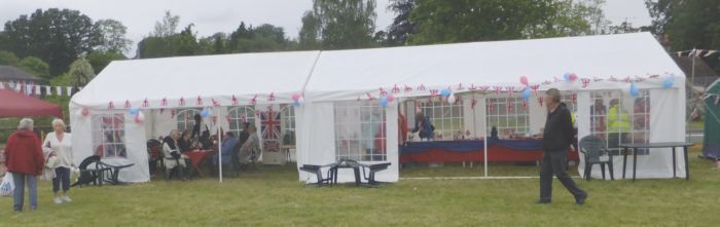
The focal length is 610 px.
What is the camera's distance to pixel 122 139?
33.8 ft

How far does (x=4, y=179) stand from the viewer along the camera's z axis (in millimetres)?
9008

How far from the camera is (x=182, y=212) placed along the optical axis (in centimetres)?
720

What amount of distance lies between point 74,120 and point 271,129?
4.22 meters

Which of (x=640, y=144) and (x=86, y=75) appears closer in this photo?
(x=640, y=144)

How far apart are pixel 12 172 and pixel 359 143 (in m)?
4.75

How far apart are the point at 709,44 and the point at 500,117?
28358 mm

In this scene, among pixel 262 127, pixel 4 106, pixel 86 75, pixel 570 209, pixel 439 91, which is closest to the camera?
pixel 570 209

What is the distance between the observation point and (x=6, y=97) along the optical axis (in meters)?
11.7

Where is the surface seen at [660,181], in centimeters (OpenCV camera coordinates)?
(430, 97, 865)

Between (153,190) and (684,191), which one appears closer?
(684,191)

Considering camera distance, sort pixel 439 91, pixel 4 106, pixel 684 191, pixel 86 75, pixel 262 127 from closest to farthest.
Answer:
pixel 684 191
pixel 439 91
pixel 4 106
pixel 262 127
pixel 86 75

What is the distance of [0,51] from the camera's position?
60.0 meters

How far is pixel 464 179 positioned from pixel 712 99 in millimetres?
5470

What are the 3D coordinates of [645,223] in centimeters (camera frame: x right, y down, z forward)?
(274, 106, 581)

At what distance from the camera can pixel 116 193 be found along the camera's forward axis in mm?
9000

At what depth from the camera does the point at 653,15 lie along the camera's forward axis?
155 ft

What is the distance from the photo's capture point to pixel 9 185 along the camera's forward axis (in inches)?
354

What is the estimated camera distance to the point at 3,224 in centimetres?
675

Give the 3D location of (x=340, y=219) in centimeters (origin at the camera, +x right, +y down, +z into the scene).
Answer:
(-20, 112, 638)

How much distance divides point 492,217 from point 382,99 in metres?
3.37

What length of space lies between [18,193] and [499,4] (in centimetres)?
2123

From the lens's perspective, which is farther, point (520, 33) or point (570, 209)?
point (520, 33)
